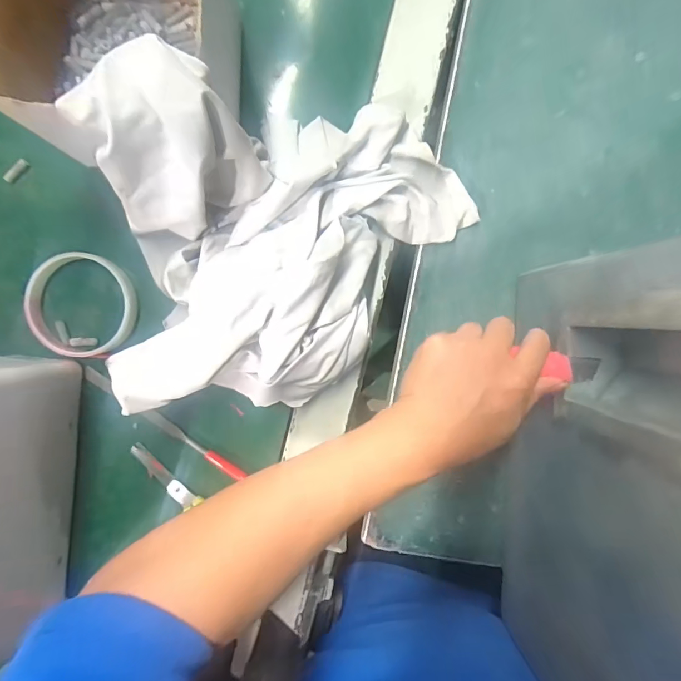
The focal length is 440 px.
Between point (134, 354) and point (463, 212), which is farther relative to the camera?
point (463, 212)

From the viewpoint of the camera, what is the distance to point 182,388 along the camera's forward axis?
0.305m

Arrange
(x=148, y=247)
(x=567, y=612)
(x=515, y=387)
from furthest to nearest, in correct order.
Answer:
(x=148, y=247)
(x=567, y=612)
(x=515, y=387)

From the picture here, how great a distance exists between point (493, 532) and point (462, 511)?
0.032m

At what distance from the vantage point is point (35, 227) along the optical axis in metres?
0.367

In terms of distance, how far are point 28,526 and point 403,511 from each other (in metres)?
0.290

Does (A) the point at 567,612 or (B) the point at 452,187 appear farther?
(B) the point at 452,187

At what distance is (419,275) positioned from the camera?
0.379 meters

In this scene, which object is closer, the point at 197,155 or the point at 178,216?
the point at 197,155

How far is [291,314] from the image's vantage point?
286 mm

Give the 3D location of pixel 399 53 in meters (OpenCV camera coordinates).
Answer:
(0.048, -0.232, 0.359)

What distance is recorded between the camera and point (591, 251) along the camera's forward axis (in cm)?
38.4

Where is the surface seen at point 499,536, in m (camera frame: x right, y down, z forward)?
(0.139, 0.171, 0.389)

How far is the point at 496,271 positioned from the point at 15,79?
0.378 metres

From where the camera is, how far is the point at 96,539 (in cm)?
38.1

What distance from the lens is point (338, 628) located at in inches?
15.46

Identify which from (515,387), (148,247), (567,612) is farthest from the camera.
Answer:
(148,247)

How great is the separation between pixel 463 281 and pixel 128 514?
14.01 inches

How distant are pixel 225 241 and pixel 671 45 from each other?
0.413m

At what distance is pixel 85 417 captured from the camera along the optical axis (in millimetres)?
369

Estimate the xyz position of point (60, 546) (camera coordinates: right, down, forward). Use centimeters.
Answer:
(-22.9, 16.8, 36.3)

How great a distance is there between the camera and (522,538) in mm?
357

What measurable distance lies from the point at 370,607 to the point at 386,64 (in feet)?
1.559
